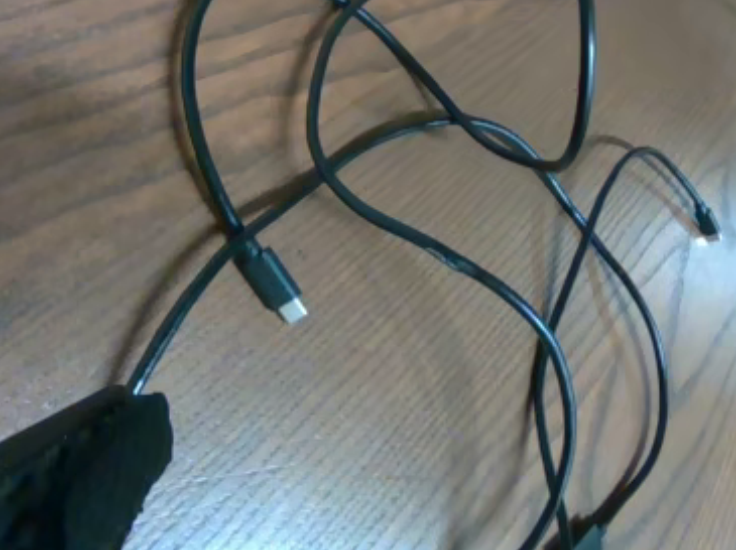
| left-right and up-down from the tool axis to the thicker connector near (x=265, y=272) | 7 cm left, 5 cm down |
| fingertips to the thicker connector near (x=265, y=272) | 15 cm |
